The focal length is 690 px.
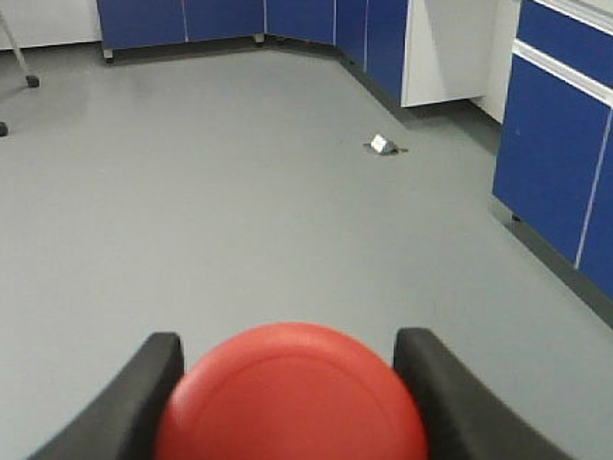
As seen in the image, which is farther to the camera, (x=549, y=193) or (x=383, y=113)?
(x=383, y=113)

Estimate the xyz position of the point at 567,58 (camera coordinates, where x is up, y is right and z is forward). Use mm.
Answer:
(396, 599, 1604)

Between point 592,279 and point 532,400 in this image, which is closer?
point 532,400

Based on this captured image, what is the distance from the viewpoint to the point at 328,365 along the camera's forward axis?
10.6 centimetres

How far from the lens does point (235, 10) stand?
3315mm

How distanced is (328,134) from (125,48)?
4.684ft

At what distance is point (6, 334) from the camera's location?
1.679 meters

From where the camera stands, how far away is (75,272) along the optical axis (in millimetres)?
1886

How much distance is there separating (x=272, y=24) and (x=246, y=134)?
100.5 centimetres

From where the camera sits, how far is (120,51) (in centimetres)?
346.6

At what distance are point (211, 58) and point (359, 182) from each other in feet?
4.613

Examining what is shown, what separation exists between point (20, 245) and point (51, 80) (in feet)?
4.572

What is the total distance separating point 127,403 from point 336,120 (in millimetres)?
2649

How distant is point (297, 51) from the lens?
3.382 meters

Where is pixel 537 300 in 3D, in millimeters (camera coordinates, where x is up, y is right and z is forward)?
(-174, 576, 1758)

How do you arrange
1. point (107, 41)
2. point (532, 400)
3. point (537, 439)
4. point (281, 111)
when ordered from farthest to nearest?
point (107, 41)
point (281, 111)
point (532, 400)
point (537, 439)

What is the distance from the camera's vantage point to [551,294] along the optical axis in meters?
1.772

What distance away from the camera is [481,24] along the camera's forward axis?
8.256ft

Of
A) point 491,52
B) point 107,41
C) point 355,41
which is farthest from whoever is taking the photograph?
point 107,41

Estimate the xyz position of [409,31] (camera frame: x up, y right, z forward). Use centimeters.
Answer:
(70.7, 36.7, 245.7)

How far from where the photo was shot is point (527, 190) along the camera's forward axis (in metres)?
1.865

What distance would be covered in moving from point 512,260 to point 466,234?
0.167 meters

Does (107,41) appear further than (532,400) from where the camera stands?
Yes
